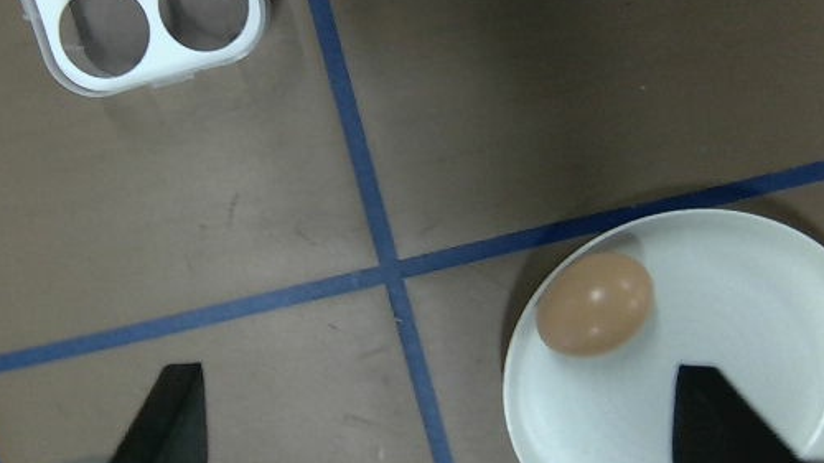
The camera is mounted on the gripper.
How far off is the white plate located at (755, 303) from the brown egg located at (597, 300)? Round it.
~9 cm
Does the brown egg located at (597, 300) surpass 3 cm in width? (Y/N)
Y
